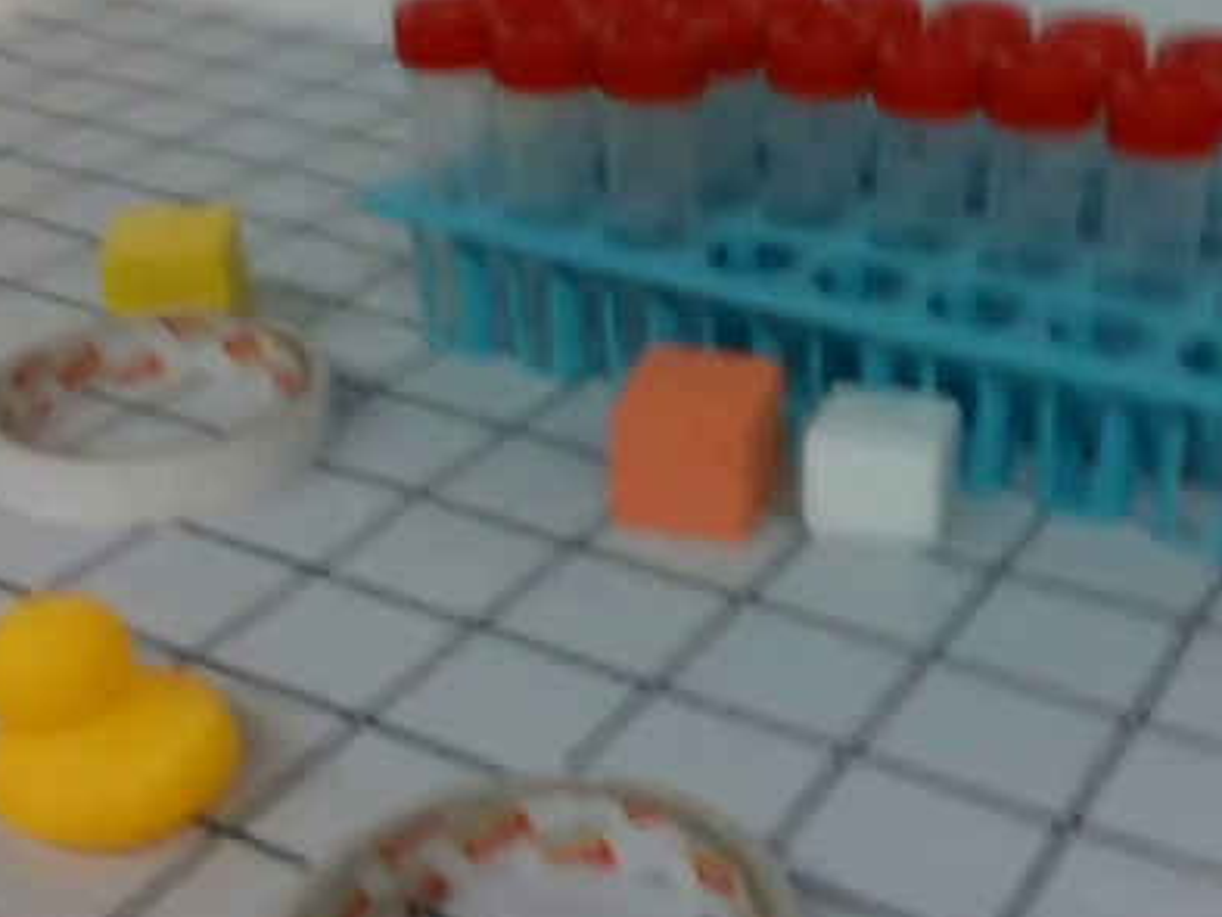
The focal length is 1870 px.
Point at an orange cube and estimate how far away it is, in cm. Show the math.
Location: (698, 414)
Opposite edges: (686, 532), (705, 350)
Span in pixels = √((705 − 686)² + (532 − 350)²) = 183 px
Physical span ≈ 4.5 cm
Depth = focal length × physical span / span in pixels = 1870 × 4.5 / 183 = 46.0 cm
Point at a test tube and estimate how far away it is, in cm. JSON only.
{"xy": [436, 26], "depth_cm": 49.5}
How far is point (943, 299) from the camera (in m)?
0.473
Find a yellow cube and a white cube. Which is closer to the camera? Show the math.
Yellow cube: pixel (172, 259), depth ≈ 52.3 cm
White cube: pixel (878, 458), depth ≈ 44.1 cm
Comparison: 44.1 < 52.3
Answer: white cube
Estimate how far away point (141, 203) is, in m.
0.635
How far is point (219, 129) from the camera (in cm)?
69.3
